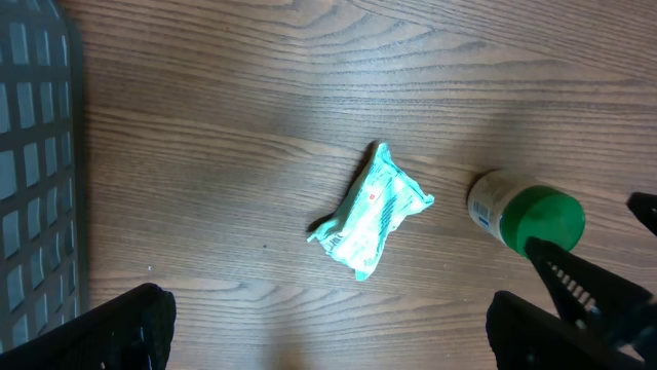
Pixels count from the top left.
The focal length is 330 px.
<question>In the camera image, is the teal packet at pixel [386, 196] up or down from the dark grid basket at pixel [44, 296]?</question>
<answer>up</answer>
<question>On the screen, to get to the green-lidded jar at pixel [518, 207], which vertical direction does the dark grid basket at pixel [44, 296] need to take?</question>
<answer>up</answer>
<question>Horizontal direction for moving the teal packet at pixel [386, 196] to the green-lidded jar at pixel [518, 207]? (left/right)</question>
<answer>right</answer>
<question>Measured against the green-lidded jar at pixel [518, 207], does the dark grid basket at pixel [44, 296] sit left or right in the frame?</question>
<answer>left</answer>
<question>Is the green-lidded jar at pixel [518, 207] less than 5 centimeters wide? (yes/no)</question>
<answer>no</answer>
